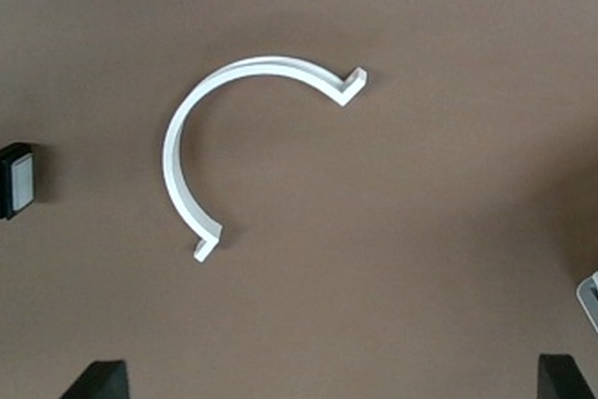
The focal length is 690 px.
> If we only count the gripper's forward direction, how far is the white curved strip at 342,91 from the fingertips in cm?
34.9
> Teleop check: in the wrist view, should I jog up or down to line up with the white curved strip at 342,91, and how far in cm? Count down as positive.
-4.5
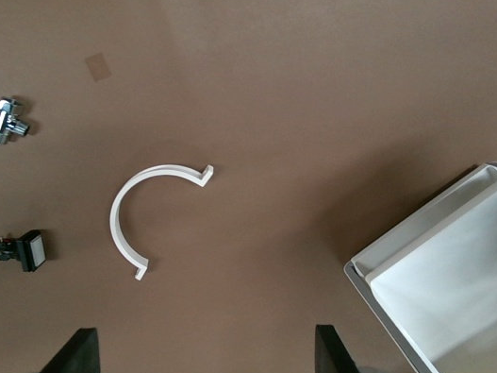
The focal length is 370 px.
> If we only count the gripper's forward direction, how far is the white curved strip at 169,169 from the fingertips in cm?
33.8
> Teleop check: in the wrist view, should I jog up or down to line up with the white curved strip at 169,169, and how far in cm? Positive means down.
-6.7
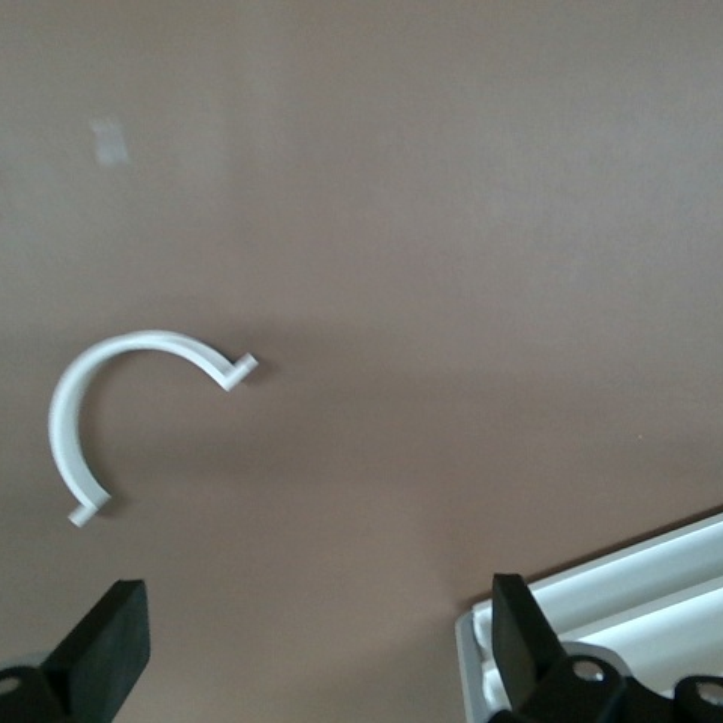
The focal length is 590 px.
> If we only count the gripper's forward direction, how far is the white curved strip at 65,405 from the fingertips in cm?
28.7
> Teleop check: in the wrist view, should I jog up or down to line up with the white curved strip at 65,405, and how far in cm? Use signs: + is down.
-0.8
